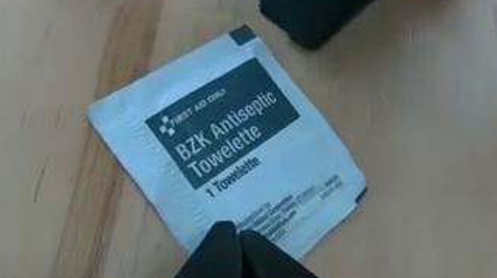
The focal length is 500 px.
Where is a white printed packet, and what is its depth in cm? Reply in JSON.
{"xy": [228, 149], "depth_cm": 11.4}
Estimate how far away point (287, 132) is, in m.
0.12
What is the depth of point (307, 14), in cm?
11.6
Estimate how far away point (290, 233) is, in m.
0.11
